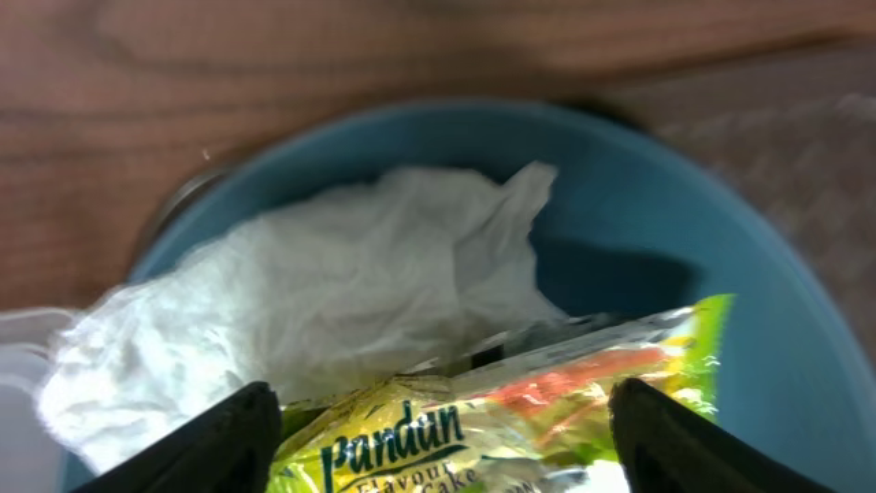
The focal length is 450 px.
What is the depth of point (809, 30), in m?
0.16
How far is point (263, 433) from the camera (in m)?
0.09
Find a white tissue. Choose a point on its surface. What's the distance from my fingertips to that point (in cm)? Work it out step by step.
Where the fingertips would meet: at (436, 404), depth ≈ 9.5 cm
White tissue: at (366, 280), depth ≈ 11.8 cm
Forward = object depth − fingertip depth = 11.8 − 9.5 = 2.3 cm
Right of the fingertips ≈ -1.9 cm
Down from the fingertips ≈ -2.5 cm
Total distance = √(forward² + right² + down²) = √(2.3² + (-1.9)² + (-2.5)²) = 3.9 cm
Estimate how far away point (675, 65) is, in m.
0.16
